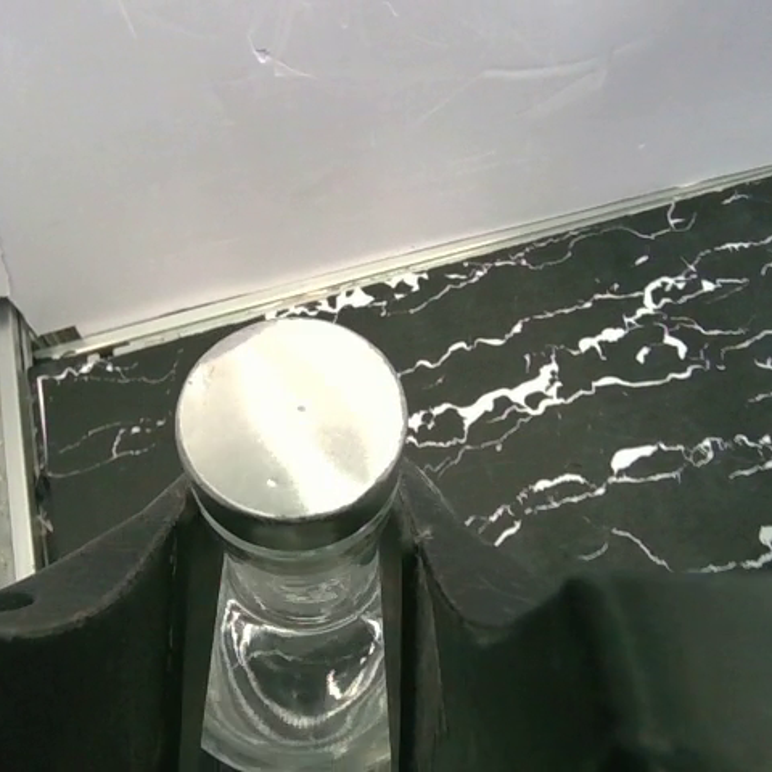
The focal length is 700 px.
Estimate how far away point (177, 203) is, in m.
0.38
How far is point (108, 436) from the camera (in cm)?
36.6
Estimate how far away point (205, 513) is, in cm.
10.7
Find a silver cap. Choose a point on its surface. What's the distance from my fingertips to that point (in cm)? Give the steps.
Where the fingertips would meet: pixel (302, 476), depth: about 14.9 cm
Silver cap: pixel (293, 417), depth: about 9.9 cm
Ahead = object depth - fingertip depth = 9.9 - 14.9 = -5.0 cm
Right of the fingertips: about 0.1 cm
Down from the fingertips: about -1.4 cm
Straight-line distance = sqrt(ahead^2 + right^2 + down^2) = sqrt((-5.0)^2 + 0.1^2 + (-1.4)^2) = 5.2 cm
